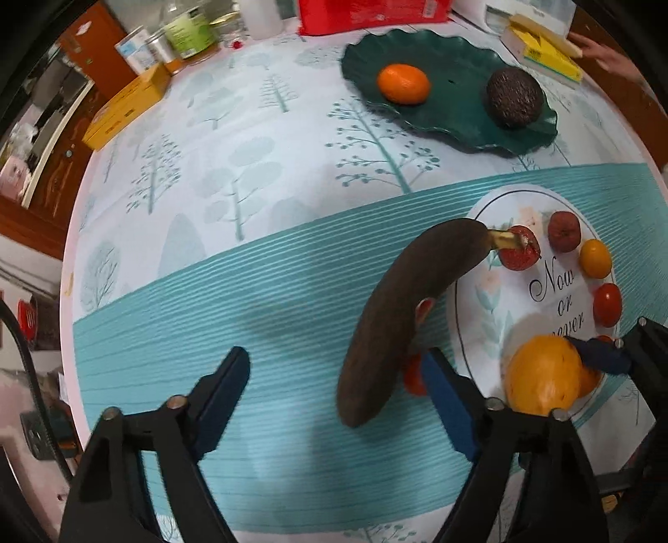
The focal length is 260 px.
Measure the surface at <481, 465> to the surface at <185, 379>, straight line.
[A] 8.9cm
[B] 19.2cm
[B]
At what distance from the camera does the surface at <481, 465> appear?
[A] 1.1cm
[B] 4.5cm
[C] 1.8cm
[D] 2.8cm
[B]
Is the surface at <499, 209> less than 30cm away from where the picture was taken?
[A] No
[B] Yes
[B]
